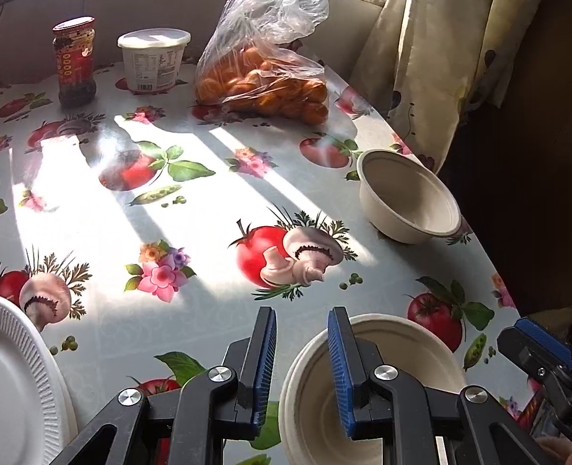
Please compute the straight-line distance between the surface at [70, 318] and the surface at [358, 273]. Best guess: 25.6 centimetres.
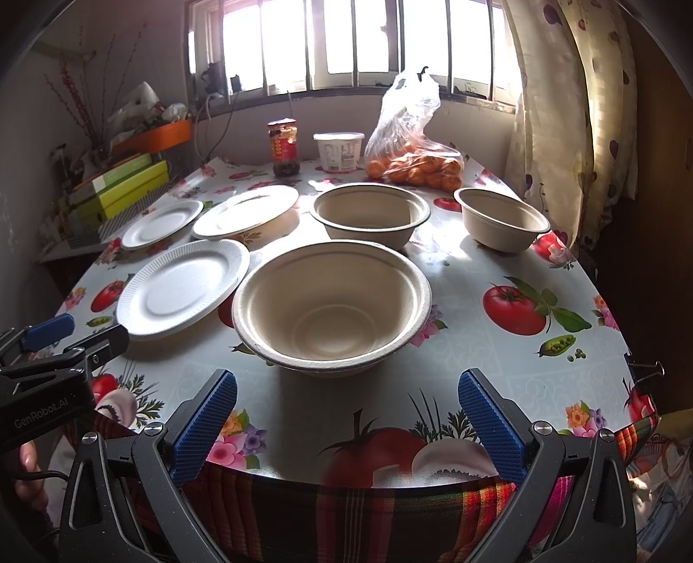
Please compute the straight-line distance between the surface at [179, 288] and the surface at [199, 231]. Best guess: 12.8 centimetres.
